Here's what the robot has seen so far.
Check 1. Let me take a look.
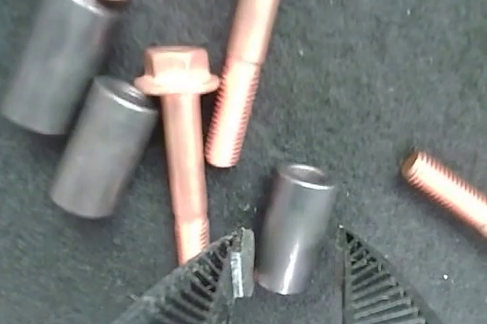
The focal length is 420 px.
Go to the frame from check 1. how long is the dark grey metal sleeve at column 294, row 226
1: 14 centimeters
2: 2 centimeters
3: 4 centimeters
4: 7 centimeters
3

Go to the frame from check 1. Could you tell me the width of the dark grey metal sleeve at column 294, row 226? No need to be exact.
2 centimeters

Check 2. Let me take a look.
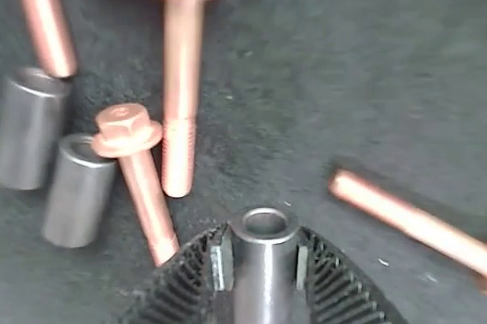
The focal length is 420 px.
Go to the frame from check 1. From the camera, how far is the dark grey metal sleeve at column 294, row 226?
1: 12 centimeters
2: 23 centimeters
1

